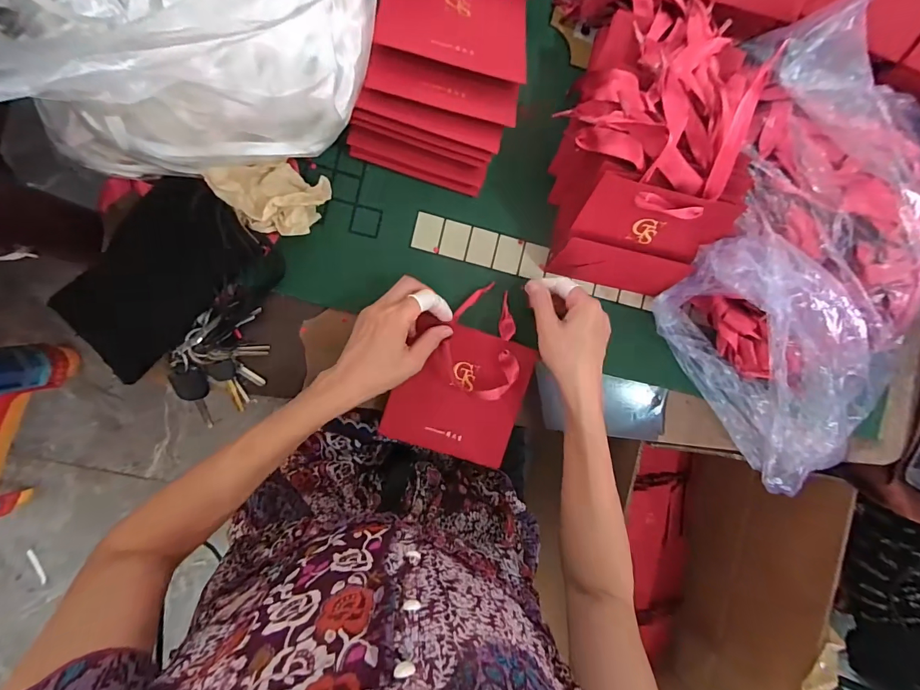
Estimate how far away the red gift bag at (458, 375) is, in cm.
45.1
